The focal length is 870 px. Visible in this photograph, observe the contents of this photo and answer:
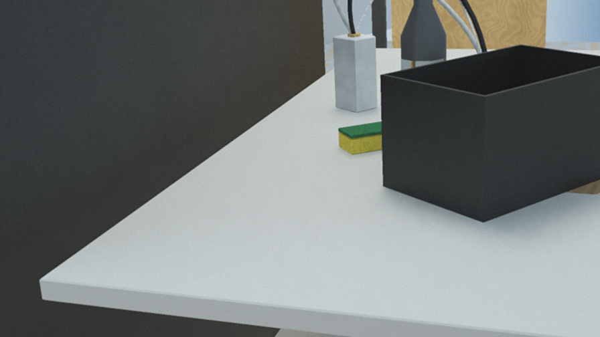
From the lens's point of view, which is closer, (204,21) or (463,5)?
(463,5)

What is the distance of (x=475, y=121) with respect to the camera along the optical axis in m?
1.113

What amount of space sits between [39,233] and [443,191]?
0.569 m

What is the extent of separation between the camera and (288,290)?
985 mm

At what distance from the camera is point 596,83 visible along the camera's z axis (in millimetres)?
1220

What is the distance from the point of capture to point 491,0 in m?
2.694

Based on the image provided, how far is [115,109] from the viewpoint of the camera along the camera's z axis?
4.603 feet

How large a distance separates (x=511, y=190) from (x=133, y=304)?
516 mm

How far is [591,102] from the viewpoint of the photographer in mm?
1223

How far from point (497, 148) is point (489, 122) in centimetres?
4.2

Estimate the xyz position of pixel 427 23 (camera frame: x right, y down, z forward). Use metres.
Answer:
(0.207, -0.235, 1.411)

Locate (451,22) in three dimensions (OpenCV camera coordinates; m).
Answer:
(0.478, -0.463, 2.756)

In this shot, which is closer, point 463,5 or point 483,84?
point 483,84

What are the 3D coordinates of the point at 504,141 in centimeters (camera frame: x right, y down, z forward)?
(26.6, -3.5, 113.2)

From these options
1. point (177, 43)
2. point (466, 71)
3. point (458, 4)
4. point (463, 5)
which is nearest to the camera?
point (466, 71)

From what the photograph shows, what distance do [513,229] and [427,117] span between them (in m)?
0.192

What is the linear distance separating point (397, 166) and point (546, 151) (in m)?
0.210

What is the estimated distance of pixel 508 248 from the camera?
1.063 metres

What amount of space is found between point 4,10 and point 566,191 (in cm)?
80.6

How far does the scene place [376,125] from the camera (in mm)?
1499

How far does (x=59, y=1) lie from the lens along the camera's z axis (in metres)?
1.245

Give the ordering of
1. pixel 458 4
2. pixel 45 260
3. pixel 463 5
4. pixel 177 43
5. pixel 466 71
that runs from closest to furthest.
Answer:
1. pixel 45 260
2. pixel 466 71
3. pixel 463 5
4. pixel 177 43
5. pixel 458 4
